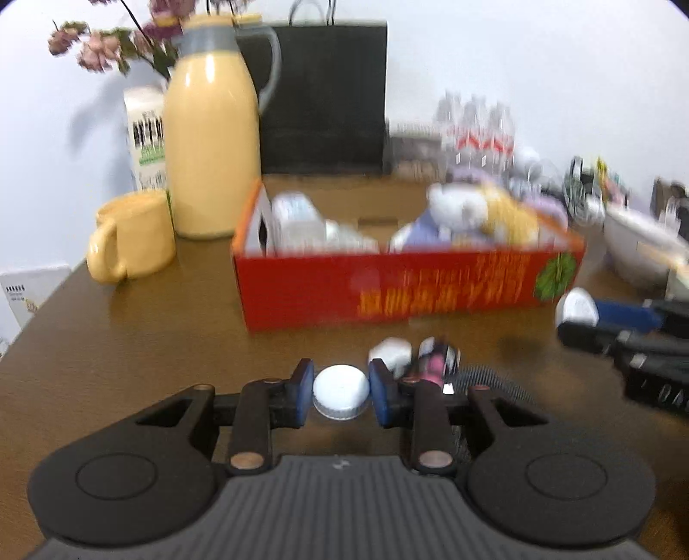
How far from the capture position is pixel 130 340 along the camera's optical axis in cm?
23.1

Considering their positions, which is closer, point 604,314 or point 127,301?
point 604,314

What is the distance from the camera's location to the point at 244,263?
8.27 inches

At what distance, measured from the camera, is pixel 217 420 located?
0.091 meters

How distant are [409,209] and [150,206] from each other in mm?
344

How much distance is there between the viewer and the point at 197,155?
35.4cm

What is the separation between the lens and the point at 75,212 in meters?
0.593

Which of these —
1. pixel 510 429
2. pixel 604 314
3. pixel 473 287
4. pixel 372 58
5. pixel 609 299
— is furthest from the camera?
pixel 372 58

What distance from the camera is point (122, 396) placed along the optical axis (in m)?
0.181

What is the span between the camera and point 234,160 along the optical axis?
0.380 m

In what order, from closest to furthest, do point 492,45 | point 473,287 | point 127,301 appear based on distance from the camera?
point 473,287 < point 127,301 < point 492,45

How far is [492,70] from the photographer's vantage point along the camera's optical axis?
0.540 metres

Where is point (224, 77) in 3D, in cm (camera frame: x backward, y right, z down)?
(-32.4, -15.0, -26.6)

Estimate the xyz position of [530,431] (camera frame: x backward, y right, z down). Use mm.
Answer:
(-62, 45, 35)

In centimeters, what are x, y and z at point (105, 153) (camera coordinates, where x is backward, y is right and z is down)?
(-54.0, -54.3, -30.8)

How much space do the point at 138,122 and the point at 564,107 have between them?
93.4 centimetres

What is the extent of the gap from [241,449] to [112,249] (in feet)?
1.060

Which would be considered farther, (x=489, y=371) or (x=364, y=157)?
(x=364, y=157)

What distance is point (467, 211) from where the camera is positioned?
0.317 m

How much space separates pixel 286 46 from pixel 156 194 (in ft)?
1.072

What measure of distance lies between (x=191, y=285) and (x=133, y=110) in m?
0.331

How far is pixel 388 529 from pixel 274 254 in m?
0.188

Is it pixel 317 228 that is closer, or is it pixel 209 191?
pixel 317 228
